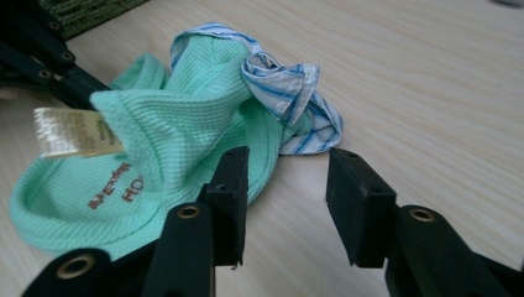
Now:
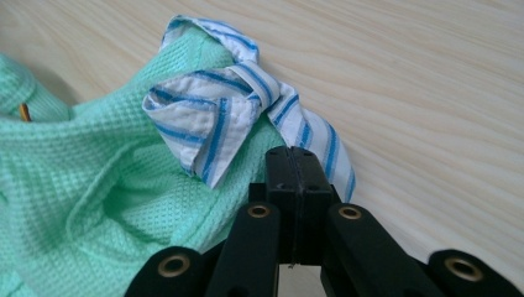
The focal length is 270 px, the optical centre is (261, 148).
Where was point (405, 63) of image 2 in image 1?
[508, 85]
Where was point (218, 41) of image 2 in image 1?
moved
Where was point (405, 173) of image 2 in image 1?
[516, 180]
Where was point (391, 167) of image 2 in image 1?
[500, 173]
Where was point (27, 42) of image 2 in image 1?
hidden
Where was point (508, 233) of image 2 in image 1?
out of view
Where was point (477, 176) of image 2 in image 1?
out of view
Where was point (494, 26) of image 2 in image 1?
out of view
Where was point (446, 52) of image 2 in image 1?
out of view
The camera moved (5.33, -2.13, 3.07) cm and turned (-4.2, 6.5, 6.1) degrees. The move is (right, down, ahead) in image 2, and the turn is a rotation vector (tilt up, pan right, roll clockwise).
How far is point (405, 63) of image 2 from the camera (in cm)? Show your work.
In image 1: (508, 85)
Lens distortion: small
Corrected for the turn = (508, 85) rotated by (4.2, -6.5, -6.1) degrees = (453, 48)
Shift in x = 453 − 405 = 48 px
Pixels from centre = 453 − 261 = 192 px
Depth = (focal length × move right − pixels from centre × move ahead) / shift = (270 × 5.33 − 192 × 3.07) / 48 = (1439.1 − 589.44) / 48 = 849.66 / 48 = 17.7 cm
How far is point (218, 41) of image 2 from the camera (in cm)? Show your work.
In image 1: it moved, so can't triangulate
Depth ≈ 14.6 cm
